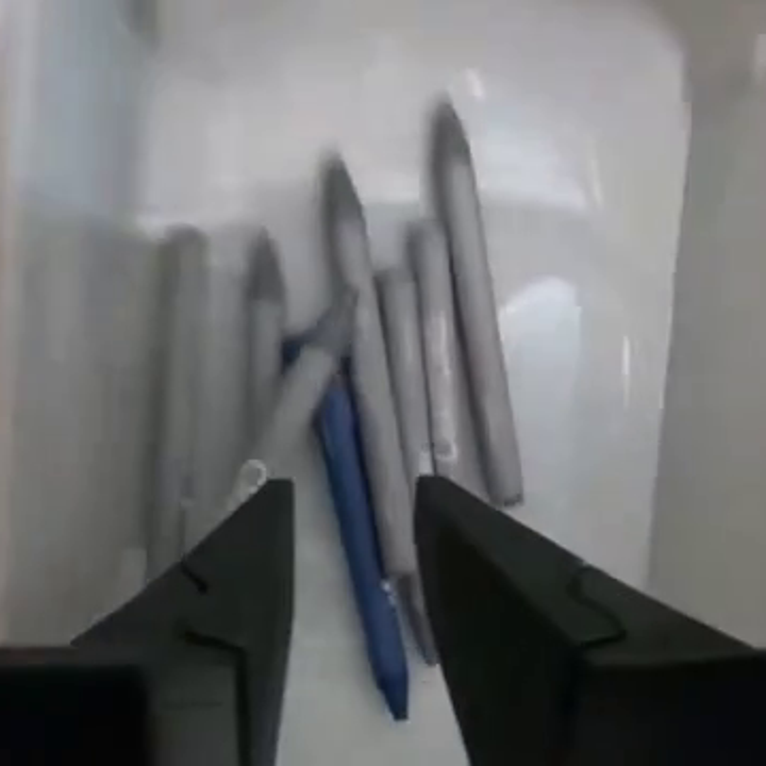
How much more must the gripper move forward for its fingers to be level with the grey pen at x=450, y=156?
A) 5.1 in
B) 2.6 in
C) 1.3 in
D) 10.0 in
B)
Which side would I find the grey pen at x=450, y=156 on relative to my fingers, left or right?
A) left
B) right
B)
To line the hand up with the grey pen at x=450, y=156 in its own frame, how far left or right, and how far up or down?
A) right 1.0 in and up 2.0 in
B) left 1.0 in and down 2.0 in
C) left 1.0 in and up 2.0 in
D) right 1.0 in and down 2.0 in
A)
